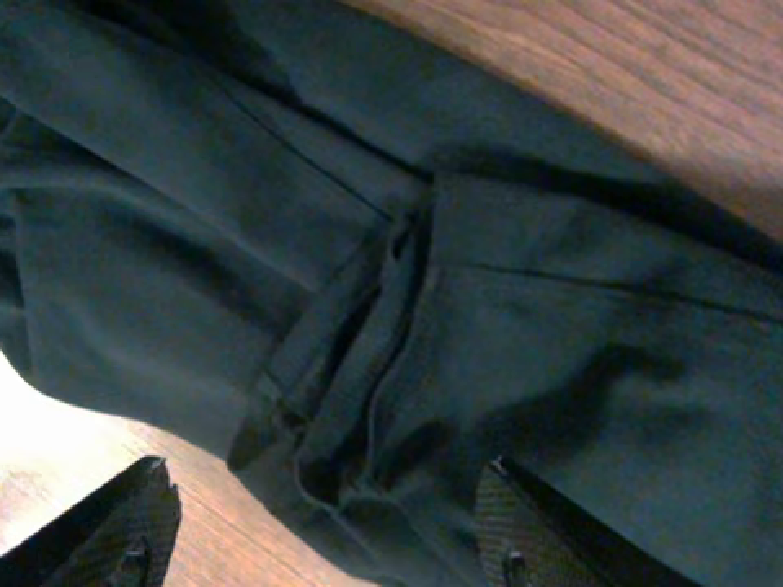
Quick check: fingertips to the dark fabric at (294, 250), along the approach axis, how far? Something like 12.2 cm.
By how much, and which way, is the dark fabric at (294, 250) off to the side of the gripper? 1.2 cm left or so.
